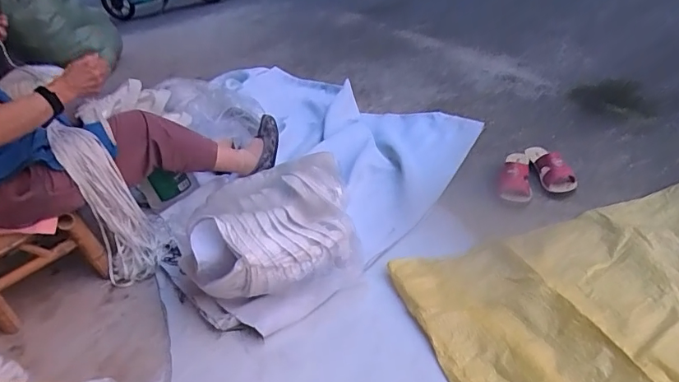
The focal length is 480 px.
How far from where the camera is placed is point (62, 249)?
1240 mm

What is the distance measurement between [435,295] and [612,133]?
3.128ft

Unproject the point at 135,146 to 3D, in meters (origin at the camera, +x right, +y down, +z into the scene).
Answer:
(-0.593, -0.128, 1.395)

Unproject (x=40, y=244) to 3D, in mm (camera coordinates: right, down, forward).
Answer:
(-747, 133, 1201)

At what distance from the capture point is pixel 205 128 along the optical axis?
1716 mm

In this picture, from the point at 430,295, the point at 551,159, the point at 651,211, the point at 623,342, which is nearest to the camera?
the point at 623,342

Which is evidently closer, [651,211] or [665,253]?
[665,253]

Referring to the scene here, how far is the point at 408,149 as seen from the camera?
1.617 m

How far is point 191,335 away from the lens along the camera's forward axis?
110.4 cm

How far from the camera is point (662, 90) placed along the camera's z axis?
177.5 cm

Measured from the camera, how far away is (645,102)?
1708mm

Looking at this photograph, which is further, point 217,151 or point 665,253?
point 217,151

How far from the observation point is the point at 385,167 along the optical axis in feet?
5.028

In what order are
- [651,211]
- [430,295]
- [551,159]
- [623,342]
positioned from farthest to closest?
[551,159], [651,211], [430,295], [623,342]

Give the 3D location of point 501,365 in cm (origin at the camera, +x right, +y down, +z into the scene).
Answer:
(29.9, 32.2, 88.6)

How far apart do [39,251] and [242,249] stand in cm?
59.1

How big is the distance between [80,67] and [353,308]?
804mm

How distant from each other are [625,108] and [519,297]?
3.551 ft

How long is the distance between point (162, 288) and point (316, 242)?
1.478 feet

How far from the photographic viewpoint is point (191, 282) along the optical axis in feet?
4.082

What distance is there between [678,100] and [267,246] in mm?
1549

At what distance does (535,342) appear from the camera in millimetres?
902

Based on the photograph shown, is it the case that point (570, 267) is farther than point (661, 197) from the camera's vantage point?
No
